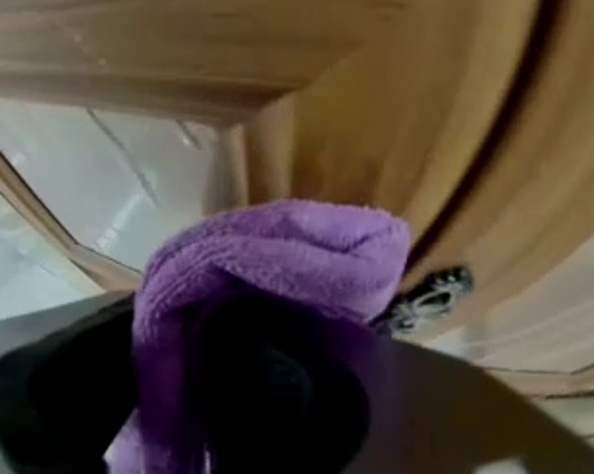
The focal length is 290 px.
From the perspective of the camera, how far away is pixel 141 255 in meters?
0.197

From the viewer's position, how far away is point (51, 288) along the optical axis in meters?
0.615

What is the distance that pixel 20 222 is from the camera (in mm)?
671

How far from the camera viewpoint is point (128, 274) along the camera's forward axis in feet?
0.820

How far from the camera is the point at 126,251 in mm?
200

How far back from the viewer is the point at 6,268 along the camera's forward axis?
601 millimetres

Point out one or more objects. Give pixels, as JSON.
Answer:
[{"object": "soft purple microfibre cloth", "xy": [278, 261]}]

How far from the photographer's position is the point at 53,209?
167mm

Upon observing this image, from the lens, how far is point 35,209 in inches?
7.03
